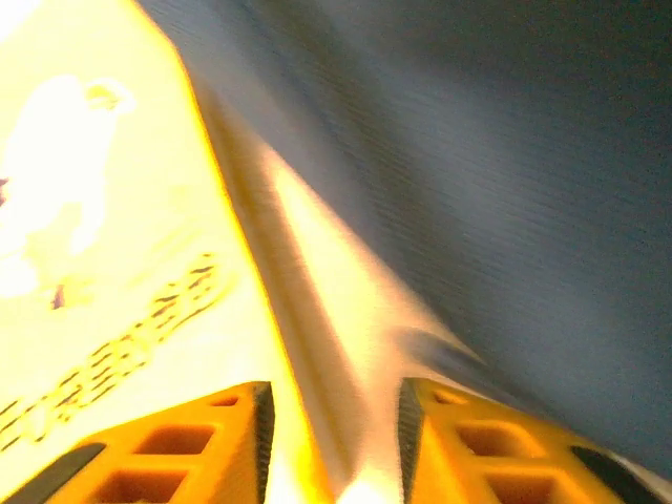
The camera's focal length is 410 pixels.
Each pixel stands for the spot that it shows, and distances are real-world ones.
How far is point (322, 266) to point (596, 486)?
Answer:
Just about 9.5 centimeters.
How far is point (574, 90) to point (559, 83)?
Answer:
Just about 0.5 centimeters.
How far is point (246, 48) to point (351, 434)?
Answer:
Just about 14.7 centimeters.
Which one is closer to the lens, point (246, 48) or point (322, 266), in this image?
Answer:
Point (322, 266) sits closer.
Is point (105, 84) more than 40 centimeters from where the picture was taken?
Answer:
no
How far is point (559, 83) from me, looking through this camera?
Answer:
Roughly 12.5 centimeters from the viewpoint.
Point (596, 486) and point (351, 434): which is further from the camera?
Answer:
Point (351, 434) sits farther back.
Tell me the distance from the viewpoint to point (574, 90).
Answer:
Around 12.3 centimeters.
